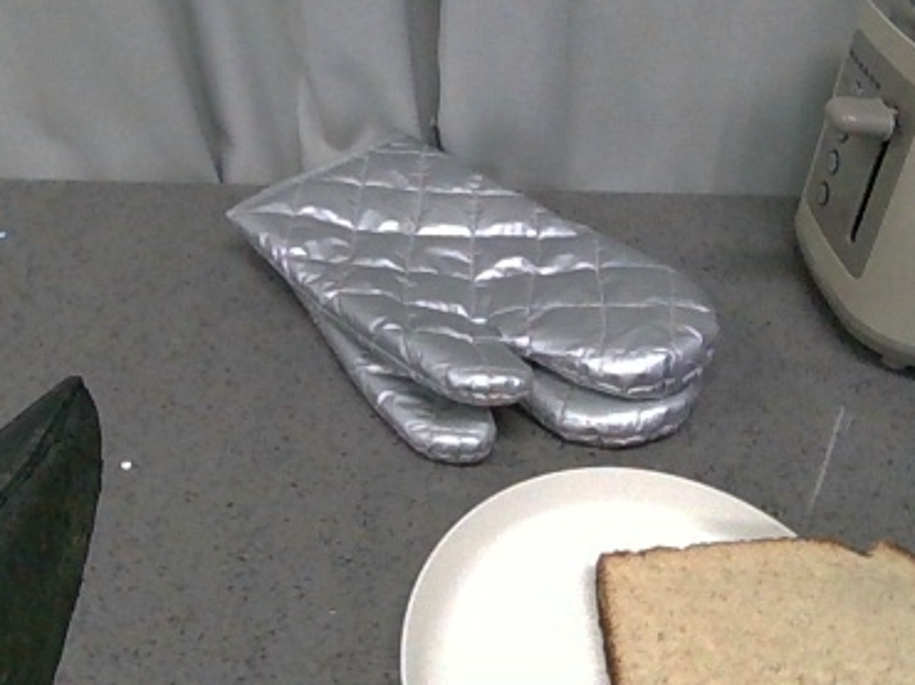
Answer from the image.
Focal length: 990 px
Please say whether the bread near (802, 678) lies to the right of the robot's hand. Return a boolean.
True
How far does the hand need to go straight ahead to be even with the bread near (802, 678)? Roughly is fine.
Roughly 14 cm.
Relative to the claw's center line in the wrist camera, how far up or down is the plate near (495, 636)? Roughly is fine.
Offset is 28 cm down.
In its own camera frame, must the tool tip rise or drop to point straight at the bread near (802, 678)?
Down.
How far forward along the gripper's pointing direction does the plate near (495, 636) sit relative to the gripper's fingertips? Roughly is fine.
Roughly 18 cm.
